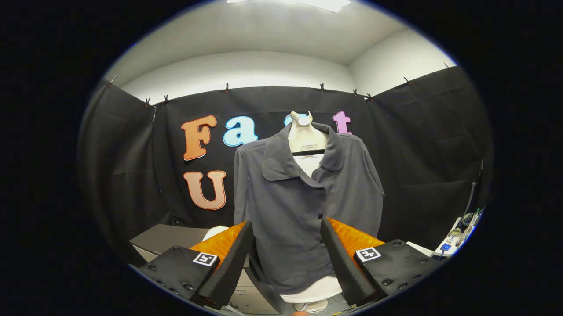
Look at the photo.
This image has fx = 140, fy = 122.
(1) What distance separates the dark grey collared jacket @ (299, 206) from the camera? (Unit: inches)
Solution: 14.0 inches
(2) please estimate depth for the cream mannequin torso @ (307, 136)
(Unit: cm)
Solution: 41.8 centimeters
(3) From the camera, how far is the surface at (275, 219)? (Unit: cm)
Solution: 34.2 centimeters
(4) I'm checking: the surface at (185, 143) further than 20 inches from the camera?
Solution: yes
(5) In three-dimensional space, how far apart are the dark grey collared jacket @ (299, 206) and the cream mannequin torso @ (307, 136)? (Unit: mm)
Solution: 232 millimeters
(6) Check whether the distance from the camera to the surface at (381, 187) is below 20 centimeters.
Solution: no
